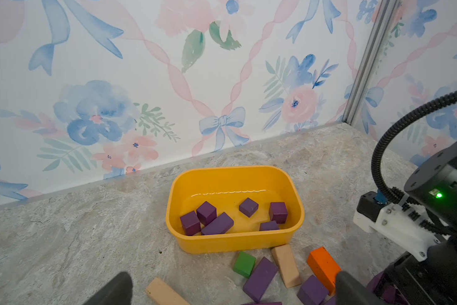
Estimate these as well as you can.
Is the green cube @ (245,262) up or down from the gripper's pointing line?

down

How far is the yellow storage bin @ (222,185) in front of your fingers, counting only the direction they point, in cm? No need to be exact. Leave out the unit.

34

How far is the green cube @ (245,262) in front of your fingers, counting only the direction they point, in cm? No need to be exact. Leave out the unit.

18

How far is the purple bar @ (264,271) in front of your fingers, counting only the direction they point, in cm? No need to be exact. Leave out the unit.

17

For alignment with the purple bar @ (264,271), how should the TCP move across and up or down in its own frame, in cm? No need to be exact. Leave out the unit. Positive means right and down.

[5, 22]

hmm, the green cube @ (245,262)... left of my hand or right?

right

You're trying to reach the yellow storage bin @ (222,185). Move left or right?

left

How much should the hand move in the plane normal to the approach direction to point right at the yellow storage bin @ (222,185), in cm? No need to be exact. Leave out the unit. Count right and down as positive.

[-3, 18]

